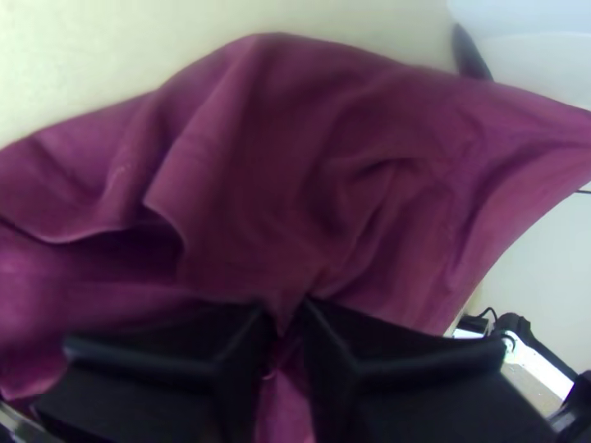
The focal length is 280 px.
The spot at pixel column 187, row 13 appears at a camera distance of 9cm.
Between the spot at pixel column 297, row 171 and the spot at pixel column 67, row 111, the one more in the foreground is the spot at pixel column 67, row 111.
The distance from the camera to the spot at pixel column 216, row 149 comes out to 9cm.
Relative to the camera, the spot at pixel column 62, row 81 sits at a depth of 6cm.
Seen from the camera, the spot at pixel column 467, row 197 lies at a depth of 18cm.
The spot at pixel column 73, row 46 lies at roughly 6cm from the camera.
